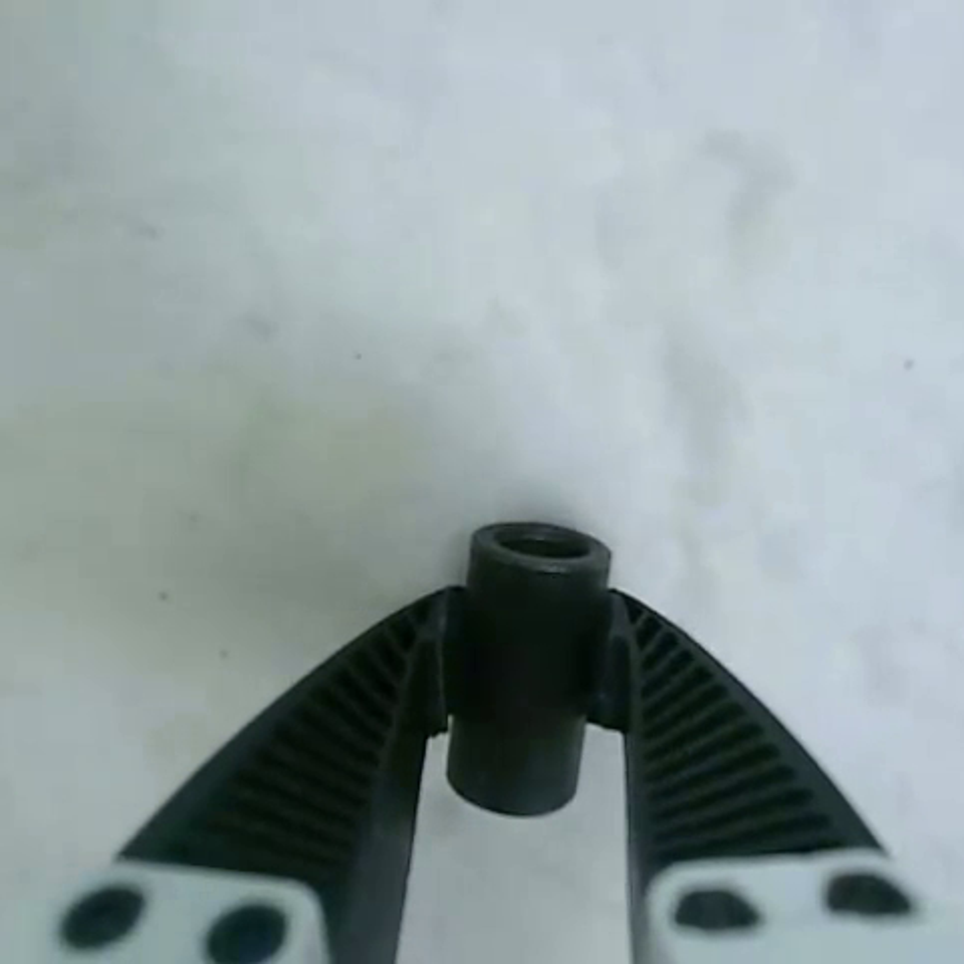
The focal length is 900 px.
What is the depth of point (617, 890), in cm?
14.6
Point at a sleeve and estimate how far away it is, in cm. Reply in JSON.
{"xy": [525, 703], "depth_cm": 11.9}
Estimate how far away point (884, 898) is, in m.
0.076
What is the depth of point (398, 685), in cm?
10.6
